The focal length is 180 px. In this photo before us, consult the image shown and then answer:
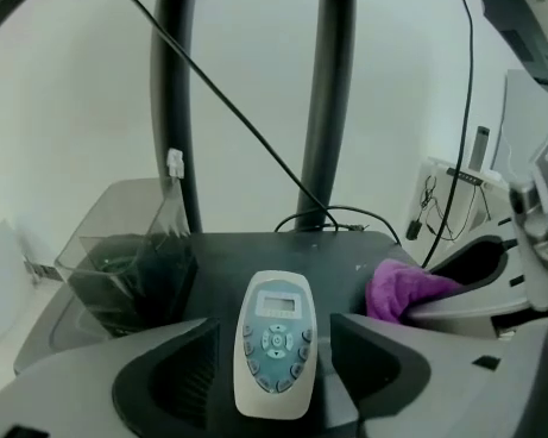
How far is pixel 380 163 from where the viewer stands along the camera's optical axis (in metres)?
0.597

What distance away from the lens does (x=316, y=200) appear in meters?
0.256

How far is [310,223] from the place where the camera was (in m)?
0.273

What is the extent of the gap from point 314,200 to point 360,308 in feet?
0.512

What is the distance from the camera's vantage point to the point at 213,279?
179 mm

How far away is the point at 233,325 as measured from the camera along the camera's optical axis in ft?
0.459

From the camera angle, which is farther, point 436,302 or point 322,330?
point 322,330

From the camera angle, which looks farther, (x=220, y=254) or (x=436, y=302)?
(x=220, y=254)

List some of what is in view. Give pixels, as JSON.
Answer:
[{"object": "clear plastic bin", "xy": [131, 273]}, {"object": "white remote control", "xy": [277, 343]}]

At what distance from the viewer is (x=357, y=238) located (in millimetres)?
247

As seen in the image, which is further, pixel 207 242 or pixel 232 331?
pixel 207 242

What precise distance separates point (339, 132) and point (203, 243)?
23.4 centimetres

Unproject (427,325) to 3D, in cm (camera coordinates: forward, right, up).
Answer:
(9.0, 10.8, -7.4)

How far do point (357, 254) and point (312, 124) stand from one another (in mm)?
186

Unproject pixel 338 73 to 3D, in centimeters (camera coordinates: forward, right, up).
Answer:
(18.5, 7.9, 18.5)

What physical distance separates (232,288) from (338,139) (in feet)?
0.746

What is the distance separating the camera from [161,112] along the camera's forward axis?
186 mm

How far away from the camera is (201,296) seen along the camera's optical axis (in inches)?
6.31
